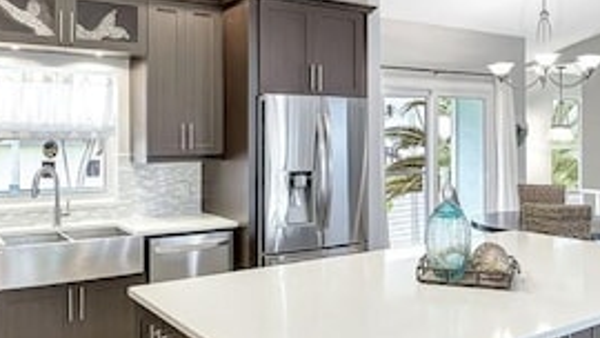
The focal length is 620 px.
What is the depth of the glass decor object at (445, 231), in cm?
230.5
